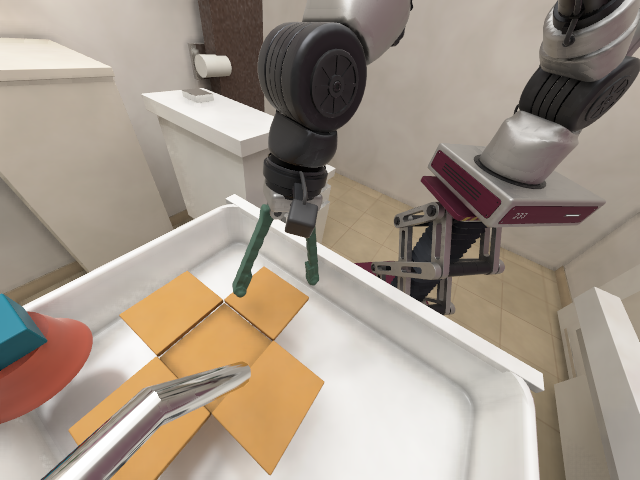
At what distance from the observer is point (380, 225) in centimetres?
202.1

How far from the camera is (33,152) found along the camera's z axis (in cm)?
66.8

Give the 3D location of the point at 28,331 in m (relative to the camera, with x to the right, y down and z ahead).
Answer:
(-0.311, 0.097, 0.243)

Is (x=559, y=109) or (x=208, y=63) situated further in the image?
(x=208, y=63)

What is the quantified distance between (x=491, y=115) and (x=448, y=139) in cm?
29.5

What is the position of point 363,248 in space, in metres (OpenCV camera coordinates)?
(0.339, 0.066, 1.779)

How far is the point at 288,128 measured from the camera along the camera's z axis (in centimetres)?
21.1

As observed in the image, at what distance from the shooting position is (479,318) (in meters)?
1.471

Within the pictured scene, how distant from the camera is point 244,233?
60.7cm

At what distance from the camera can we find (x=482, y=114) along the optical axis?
165.6 cm

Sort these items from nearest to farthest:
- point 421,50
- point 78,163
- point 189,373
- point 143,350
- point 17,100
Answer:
point 189,373 < point 143,350 < point 17,100 < point 78,163 < point 421,50

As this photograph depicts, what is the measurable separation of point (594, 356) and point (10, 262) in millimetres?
2339

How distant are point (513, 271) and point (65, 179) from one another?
2677 mm

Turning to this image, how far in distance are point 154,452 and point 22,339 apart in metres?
0.184

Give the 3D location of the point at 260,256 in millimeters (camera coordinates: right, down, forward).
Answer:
(-160, 44, 613)

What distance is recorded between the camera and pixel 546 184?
1.796ft

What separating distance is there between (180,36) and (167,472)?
168.6cm

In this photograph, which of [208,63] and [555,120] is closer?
[555,120]

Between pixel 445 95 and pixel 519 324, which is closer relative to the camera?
pixel 519 324

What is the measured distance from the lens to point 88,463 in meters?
0.100

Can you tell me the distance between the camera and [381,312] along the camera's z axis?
18.29 inches

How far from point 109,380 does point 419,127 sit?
2.271 metres

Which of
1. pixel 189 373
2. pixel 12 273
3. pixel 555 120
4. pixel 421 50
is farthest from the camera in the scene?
pixel 421 50
